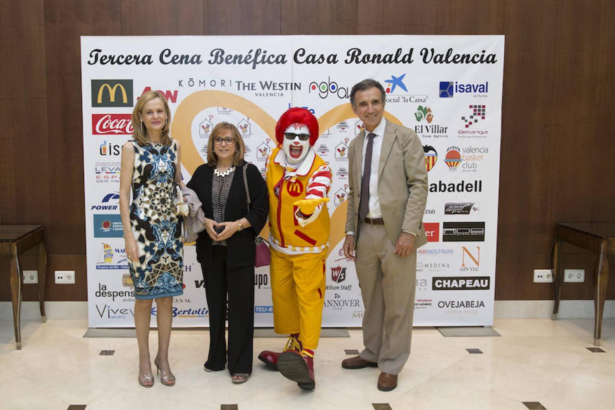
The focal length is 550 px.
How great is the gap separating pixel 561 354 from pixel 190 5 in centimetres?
371

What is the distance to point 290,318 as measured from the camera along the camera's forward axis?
3461 millimetres

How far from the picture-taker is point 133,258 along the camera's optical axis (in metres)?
3.13

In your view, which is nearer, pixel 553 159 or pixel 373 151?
pixel 373 151

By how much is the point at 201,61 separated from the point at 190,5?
1.47ft

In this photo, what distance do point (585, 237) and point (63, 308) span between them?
4.07 metres

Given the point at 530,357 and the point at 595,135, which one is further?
the point at 595,135

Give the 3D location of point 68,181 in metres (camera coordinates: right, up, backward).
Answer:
(-1.87, 0.19, -4.34)

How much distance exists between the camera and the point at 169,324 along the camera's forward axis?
337 cm

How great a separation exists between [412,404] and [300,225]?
47.0 inches

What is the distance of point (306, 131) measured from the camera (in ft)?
10.8

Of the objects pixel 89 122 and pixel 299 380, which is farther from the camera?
pixel 89 122

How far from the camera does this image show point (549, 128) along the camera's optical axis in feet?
14.7

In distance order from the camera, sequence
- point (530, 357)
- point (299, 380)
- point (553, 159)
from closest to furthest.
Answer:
point (299, 380) → point (530, 357) → point (553, 159)

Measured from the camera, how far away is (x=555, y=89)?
4.45 metres

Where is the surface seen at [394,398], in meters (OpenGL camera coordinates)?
(0.50, -1.12, -3.19)

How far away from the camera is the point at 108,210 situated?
4.20 m

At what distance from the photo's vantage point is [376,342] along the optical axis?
3.57 meters

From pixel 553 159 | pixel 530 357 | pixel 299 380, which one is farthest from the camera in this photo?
pixel 553 159

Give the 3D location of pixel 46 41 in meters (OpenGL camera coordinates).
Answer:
(-1.99, 1.24, -4.22)

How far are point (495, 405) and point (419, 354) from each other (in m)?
0.82

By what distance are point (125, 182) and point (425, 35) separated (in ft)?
8.21

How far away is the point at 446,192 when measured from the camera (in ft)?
14.2
